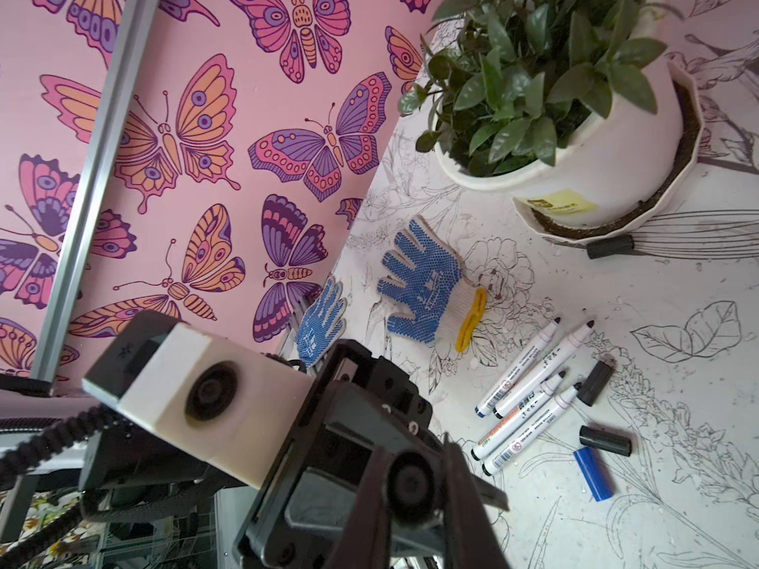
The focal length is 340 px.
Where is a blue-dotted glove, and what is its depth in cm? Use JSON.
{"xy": [323, 324], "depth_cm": 66.0}
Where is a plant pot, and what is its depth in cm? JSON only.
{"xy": [614, 163], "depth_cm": 23.0}
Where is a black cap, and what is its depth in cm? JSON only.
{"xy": [598, 439], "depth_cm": 26.3}
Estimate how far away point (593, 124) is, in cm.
18.4
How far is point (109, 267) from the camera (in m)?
0.579
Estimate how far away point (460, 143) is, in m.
0.256
